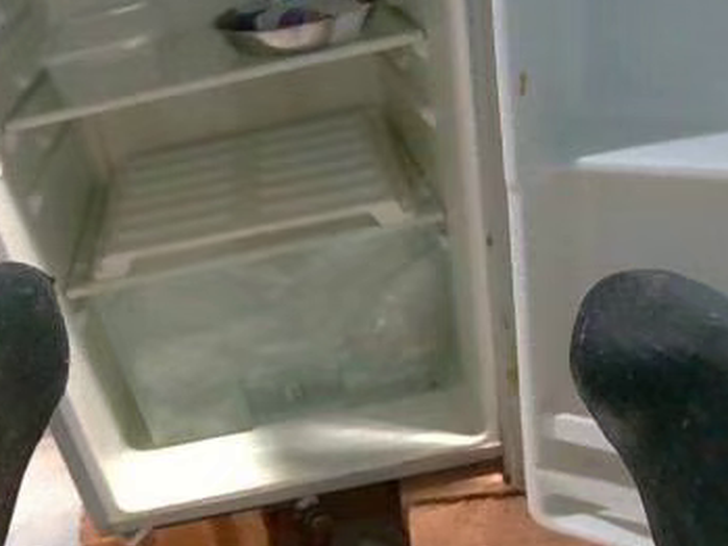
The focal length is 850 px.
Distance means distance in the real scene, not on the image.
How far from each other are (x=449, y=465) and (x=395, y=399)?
93 mm

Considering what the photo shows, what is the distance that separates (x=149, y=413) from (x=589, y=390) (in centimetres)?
84.9

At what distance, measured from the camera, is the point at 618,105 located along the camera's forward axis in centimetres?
57.7

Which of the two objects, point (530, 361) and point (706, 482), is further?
point (530, 361)

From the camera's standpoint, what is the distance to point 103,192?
932 mm

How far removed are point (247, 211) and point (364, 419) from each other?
260mm

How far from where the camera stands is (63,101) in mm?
720

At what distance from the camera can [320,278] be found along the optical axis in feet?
2.788

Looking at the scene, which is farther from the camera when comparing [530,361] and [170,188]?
[170,188]

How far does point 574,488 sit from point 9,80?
60.7 centimetres

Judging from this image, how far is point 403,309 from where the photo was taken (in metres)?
0.890

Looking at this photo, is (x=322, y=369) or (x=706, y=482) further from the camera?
(x=322, y=369)

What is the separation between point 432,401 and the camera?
93.4 cm

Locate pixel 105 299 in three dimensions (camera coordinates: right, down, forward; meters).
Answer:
(-0.255, 0.025, 0.814)

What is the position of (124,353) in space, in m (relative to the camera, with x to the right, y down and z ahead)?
(-0.247, 0.082, 0.852)

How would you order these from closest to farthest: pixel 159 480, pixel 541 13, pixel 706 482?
pixel 706 482 < pixel 541 13 < pixel 159 480

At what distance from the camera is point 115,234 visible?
851 mm

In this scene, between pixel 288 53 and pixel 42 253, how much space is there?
29.0cm

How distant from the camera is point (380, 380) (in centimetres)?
93.3

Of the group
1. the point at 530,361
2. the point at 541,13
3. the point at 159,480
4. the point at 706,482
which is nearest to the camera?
the point at 706,482

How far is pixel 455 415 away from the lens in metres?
0.914

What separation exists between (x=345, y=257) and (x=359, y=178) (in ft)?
0.280

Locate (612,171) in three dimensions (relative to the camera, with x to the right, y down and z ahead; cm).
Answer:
(15.5, -6.4, 55.6)
